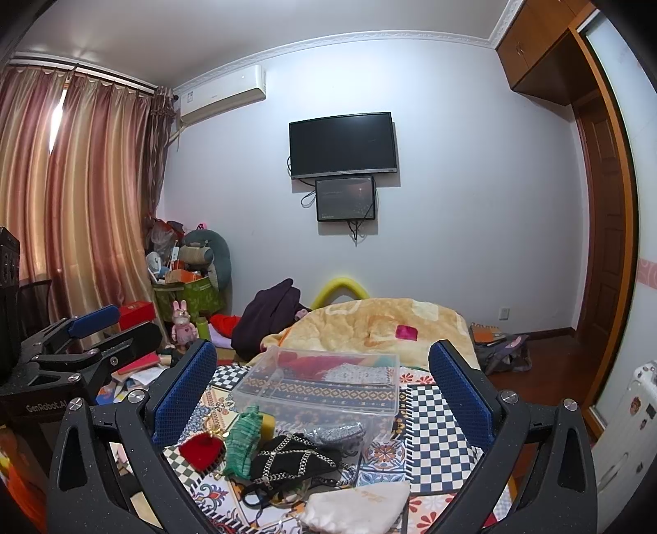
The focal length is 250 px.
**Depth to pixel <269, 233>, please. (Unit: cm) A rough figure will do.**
Around 188 centimetres

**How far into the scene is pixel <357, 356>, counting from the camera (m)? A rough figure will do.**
Around 0.46 metres

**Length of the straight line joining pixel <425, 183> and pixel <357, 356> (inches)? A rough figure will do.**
Around 58 inches

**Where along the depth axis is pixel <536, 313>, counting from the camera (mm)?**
Around 1507 millimetres

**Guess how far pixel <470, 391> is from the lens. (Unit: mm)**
Around 72 millimetres

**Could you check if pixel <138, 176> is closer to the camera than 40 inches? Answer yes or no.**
No

